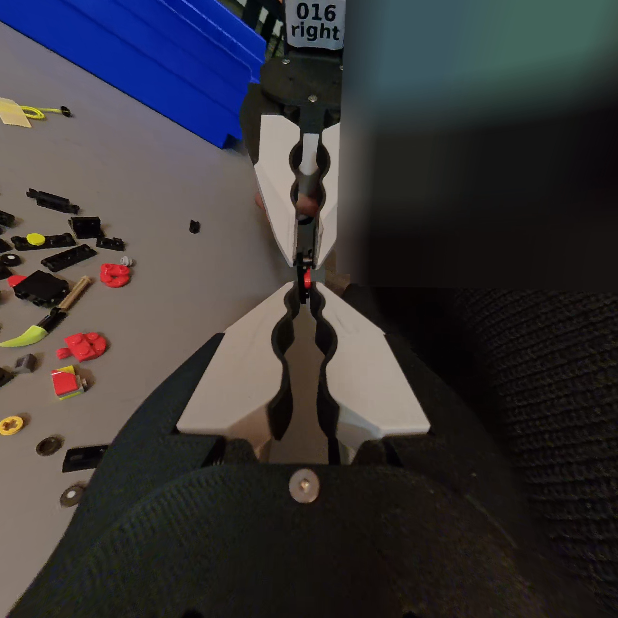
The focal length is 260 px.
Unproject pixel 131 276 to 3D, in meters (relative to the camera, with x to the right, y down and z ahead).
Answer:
(-0.130, -0.024, 0.190)

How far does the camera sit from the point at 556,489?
118 millimetres

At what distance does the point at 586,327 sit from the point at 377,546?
141mm

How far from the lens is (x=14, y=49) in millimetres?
250

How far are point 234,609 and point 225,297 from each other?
205mm

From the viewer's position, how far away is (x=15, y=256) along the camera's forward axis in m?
0.155

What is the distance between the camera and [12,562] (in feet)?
0.331

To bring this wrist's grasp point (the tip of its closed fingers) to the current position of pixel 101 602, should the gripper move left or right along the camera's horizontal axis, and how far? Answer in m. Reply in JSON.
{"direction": "left", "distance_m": 0.030}

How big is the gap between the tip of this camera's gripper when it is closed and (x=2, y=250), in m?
0.184

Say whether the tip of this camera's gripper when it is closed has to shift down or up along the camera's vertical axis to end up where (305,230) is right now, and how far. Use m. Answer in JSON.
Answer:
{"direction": "up", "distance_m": 0.091}

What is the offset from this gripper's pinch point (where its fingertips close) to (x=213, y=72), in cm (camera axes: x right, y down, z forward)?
(-10.6, -24.9, 13.6)

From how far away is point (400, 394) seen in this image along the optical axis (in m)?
0.073

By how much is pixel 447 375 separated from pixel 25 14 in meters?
0.516

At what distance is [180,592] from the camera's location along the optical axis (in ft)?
0.126

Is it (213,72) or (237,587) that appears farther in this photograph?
(213,72)

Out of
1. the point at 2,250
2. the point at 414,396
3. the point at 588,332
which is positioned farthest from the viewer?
the point at 2,250

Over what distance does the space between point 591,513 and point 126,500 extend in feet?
0.556

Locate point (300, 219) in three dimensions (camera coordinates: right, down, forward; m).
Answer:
(-0.008, -0.086, 0.250)

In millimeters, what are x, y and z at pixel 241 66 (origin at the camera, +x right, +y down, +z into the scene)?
(-74, -265, 283)

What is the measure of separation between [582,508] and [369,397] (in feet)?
0.401

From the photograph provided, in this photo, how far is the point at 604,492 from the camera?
0.106 meters

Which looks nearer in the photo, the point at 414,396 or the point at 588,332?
the point at 414,396

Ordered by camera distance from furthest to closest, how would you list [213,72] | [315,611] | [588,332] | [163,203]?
1. [213,72]
2. [163,203]
3. [588,332]
4. [315,611]

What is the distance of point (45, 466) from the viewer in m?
0.119

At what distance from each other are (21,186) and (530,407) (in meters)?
0.346

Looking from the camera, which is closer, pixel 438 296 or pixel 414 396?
pixel 414 396

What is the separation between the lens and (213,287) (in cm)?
22.4
